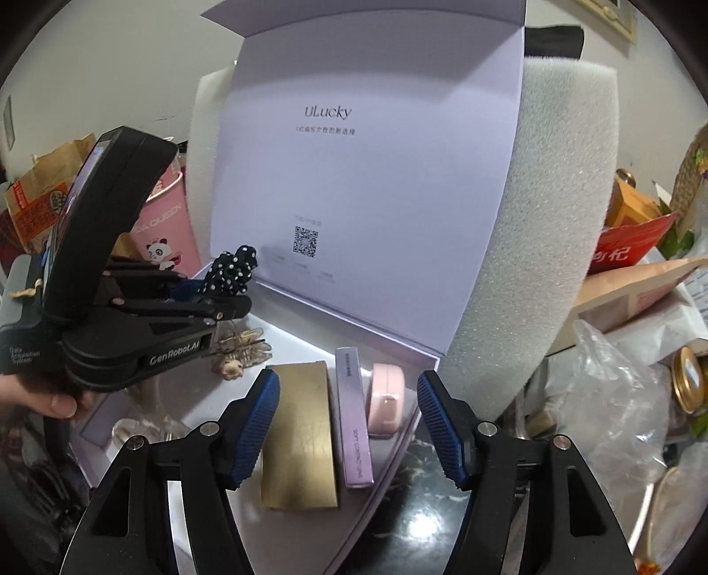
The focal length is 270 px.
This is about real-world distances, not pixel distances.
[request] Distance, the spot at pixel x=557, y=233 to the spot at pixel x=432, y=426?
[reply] Approx. 113 mm
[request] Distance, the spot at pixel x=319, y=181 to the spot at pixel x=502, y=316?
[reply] Approx. 141 mm
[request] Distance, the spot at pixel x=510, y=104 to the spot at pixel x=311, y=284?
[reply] Approx. 176 mm
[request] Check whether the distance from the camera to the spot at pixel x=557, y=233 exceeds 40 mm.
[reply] Yes
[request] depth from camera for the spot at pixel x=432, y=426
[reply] Approx. 93 mm
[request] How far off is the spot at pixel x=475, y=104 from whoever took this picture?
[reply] Approx. 106 mm
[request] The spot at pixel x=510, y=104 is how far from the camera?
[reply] Approx. 97 mm
